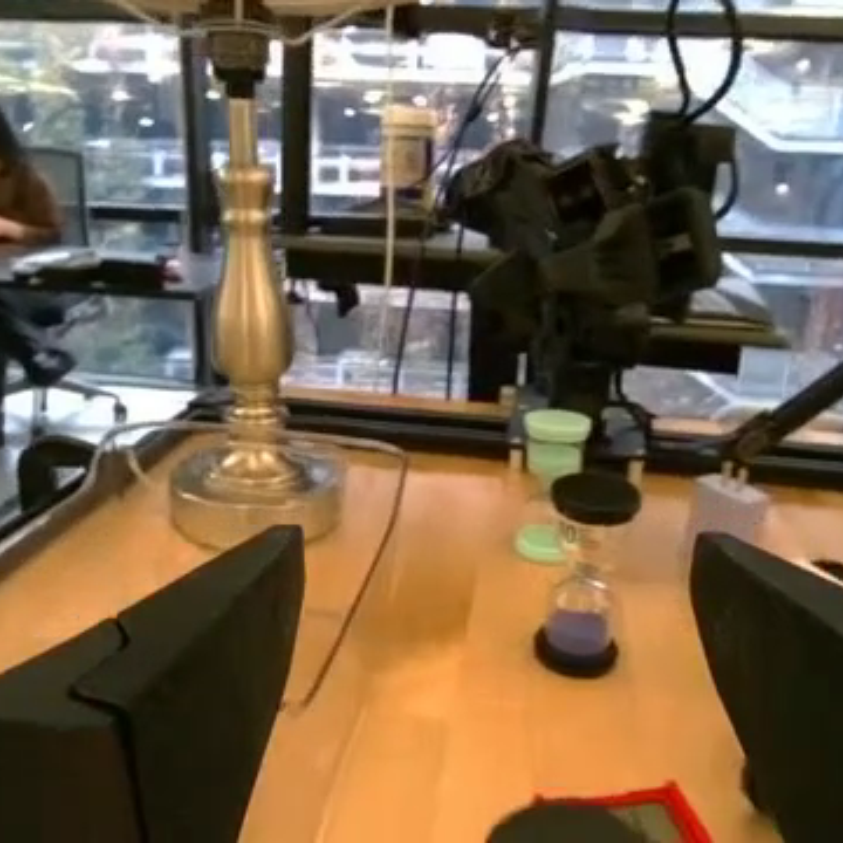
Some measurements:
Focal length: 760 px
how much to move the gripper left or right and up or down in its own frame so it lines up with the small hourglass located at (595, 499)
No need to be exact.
right: 3 inches and down: 4 inches
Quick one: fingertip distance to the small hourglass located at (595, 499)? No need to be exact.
approx. 11 inches
